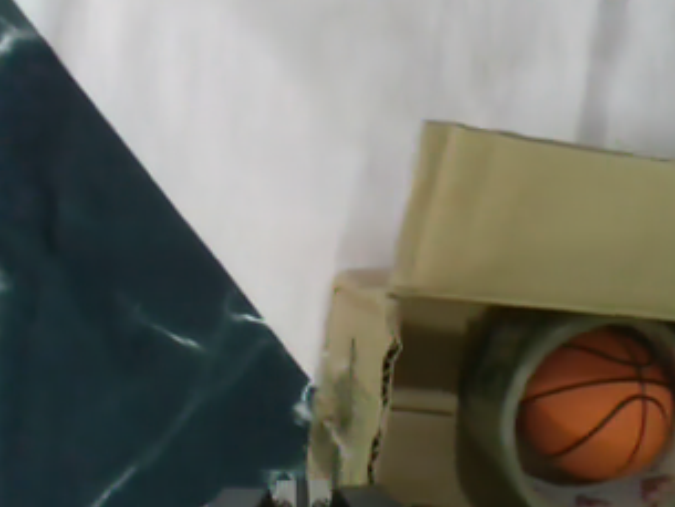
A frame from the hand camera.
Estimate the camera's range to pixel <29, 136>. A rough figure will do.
0.41 metres.
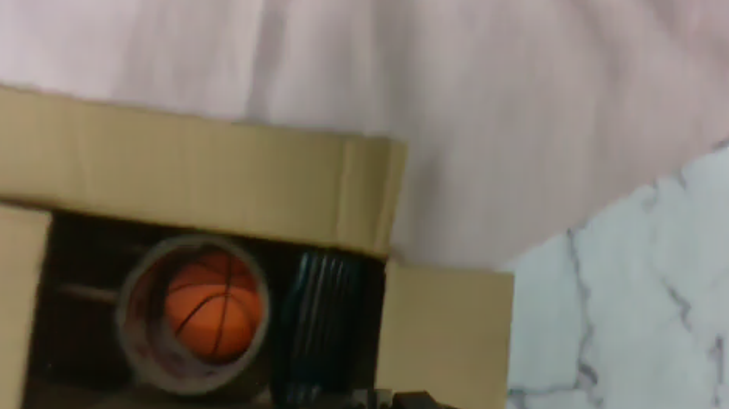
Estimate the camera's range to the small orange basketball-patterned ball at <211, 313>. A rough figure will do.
0.39 metres.
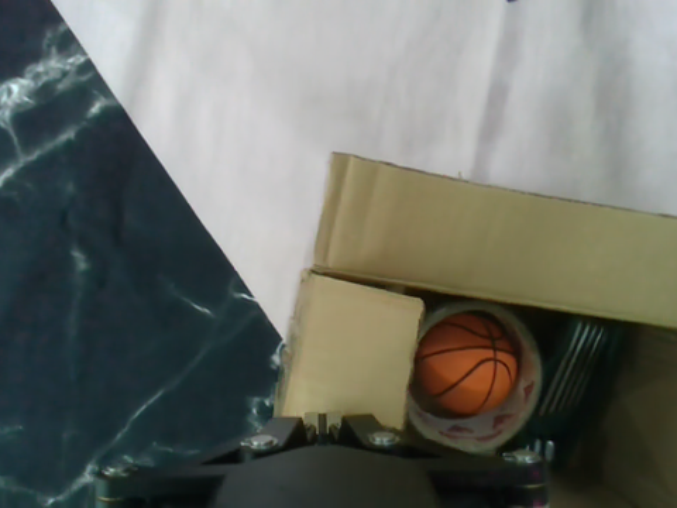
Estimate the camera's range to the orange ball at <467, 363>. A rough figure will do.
0.37 metres.
